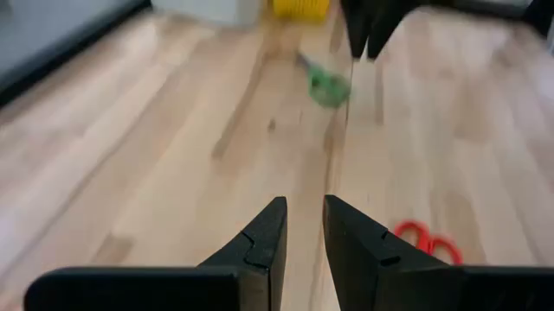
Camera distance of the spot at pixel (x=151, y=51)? 39.7 centimeters
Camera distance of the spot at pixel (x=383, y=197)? 27.2 centimeters
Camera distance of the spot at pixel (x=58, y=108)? 30.8 centimeters
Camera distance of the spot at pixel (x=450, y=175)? 29.7 centimeters
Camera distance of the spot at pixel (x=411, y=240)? 24.4 centimeters
